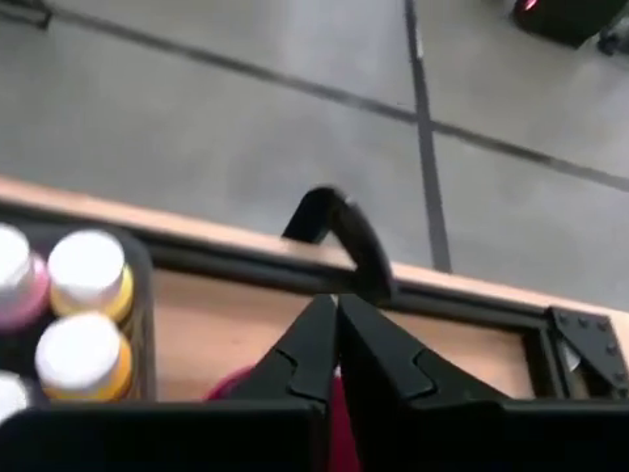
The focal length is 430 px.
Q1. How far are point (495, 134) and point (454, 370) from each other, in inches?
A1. Roughly 86.9 in.

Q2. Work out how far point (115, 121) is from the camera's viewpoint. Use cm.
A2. Roughly 134.7 cm from the viewpoint.

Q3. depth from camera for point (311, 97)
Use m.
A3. Roughly 1.727 m.

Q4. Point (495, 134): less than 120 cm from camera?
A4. No

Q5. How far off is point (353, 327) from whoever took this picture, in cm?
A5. Around 8.4 cm.

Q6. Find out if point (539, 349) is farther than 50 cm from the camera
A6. No

